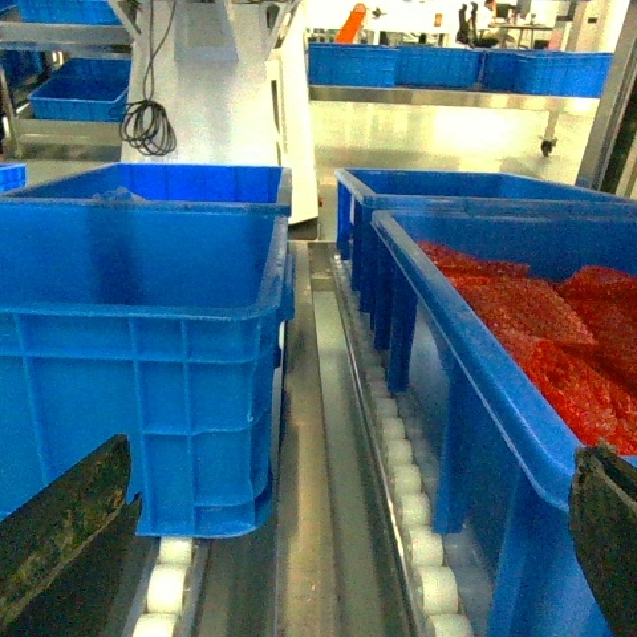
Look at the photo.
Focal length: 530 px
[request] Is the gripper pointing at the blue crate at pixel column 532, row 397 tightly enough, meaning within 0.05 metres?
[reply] no
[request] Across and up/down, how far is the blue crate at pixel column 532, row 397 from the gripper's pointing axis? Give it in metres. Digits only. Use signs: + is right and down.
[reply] 0.085, 0.064
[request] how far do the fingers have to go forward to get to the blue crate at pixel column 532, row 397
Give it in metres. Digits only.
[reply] 0.102
